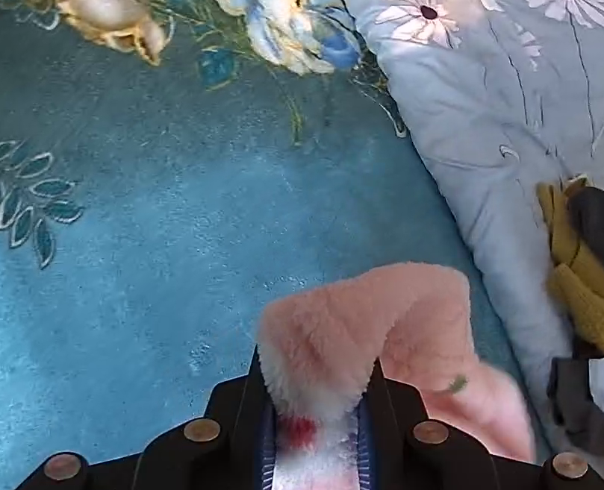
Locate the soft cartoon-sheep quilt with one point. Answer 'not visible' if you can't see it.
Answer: not visible
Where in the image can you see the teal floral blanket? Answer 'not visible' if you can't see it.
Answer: x=93, y=220
